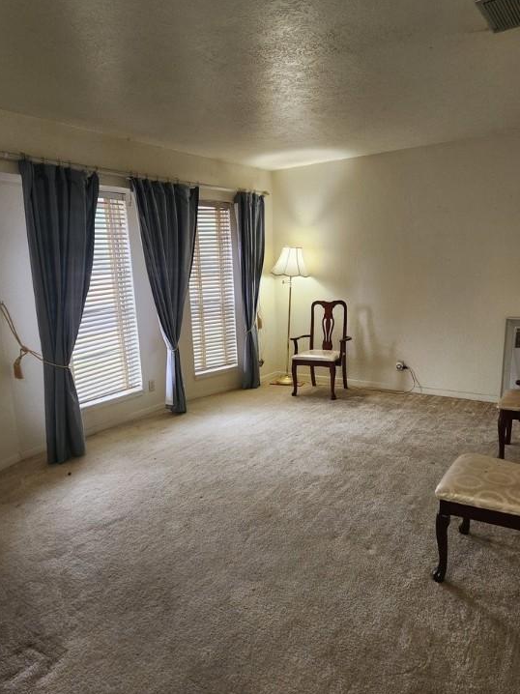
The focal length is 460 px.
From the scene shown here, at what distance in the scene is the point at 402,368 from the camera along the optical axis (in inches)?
199

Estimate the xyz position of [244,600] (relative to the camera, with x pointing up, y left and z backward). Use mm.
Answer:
(-1122, 71, -2041)

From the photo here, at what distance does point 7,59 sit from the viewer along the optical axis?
2.32m

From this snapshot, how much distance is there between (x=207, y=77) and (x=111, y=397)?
8.86ft

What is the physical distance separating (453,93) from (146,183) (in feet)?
8.17

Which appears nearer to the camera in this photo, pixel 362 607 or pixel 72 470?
pixel 362 607

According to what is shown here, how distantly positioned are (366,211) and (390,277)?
763 mm

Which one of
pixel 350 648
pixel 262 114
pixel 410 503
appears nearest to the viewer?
pixel 350 648

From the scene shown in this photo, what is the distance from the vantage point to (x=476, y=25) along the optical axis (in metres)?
2.13

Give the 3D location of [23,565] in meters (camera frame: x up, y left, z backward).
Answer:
(-1.10, 1.19, -2.31)

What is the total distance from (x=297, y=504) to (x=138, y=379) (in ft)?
7.09

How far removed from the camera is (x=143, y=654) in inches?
69.7

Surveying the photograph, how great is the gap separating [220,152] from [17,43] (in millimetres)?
2502

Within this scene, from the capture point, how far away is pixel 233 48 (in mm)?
2251

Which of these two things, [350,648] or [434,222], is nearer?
[350,648]

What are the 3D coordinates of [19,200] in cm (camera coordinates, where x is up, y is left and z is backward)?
(105, 173, -332)

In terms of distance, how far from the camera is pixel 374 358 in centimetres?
523

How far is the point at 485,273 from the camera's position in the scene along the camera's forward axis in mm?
4483

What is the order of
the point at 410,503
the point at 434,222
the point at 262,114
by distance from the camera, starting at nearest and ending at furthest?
the point at 410,503 < the point at 262,114 < the point at 434,222

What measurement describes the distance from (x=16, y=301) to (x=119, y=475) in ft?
4.79

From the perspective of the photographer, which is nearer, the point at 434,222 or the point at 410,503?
the point at 410,503

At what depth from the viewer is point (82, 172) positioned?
350cm

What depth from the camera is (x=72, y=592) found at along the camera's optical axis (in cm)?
211
